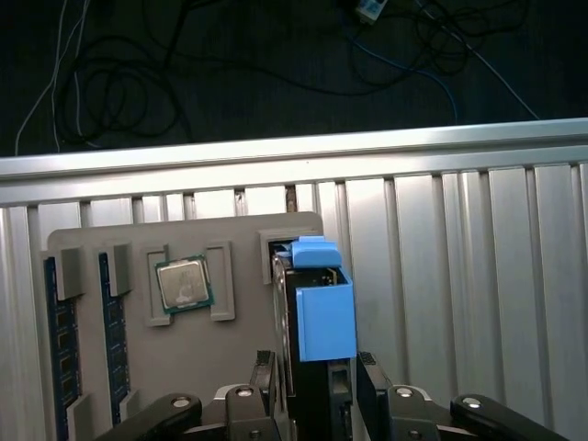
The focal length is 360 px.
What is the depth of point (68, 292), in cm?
25.2
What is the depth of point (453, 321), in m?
0.29
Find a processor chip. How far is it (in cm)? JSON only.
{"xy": [185, 285], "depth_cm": 26.3}
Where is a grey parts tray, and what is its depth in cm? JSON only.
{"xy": [195, 351], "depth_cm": 27.6}
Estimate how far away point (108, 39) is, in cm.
108.7
